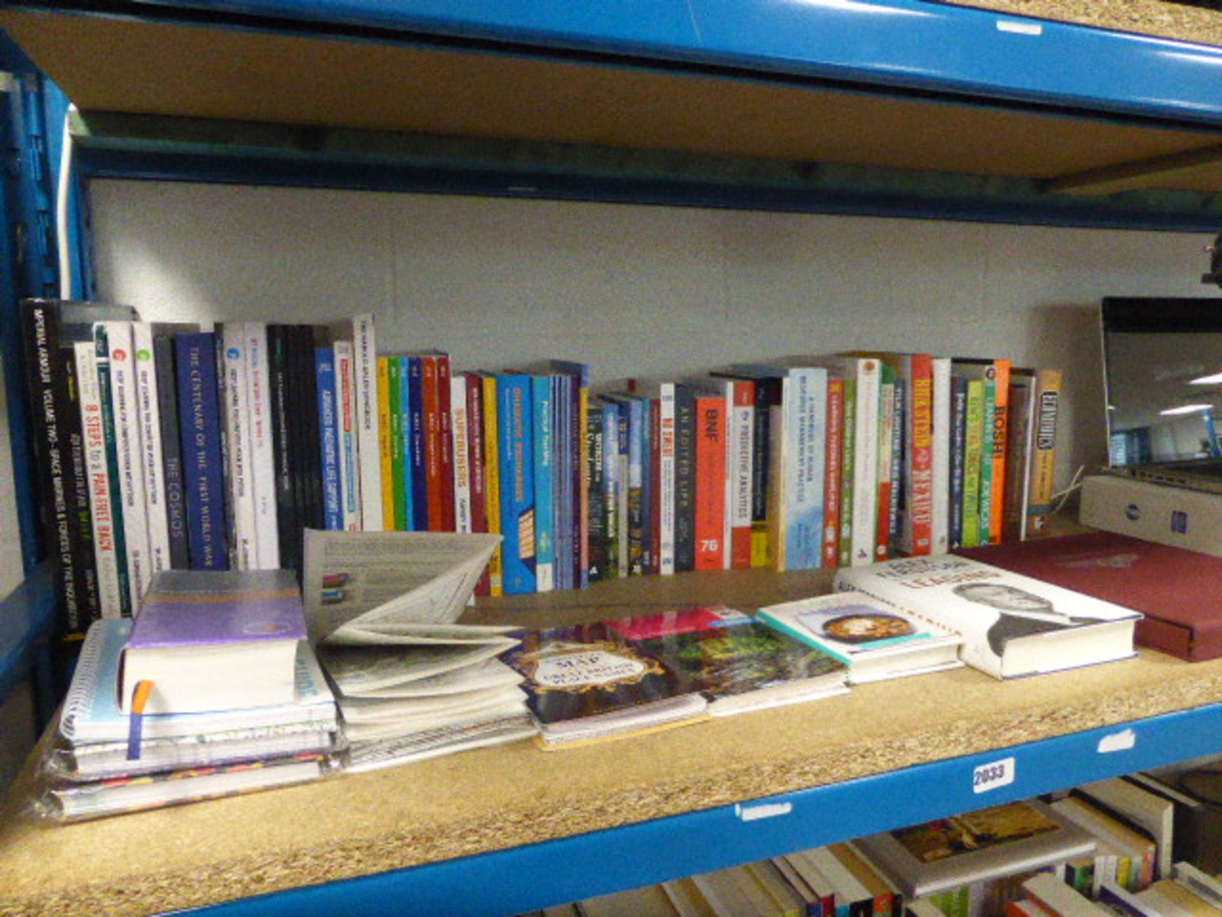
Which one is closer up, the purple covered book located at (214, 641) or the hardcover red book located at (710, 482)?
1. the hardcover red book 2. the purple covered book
2
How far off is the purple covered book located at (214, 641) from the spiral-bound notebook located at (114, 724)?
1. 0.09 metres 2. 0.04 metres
1
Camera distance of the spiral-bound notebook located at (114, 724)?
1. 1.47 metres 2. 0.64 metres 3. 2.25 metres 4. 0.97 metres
4
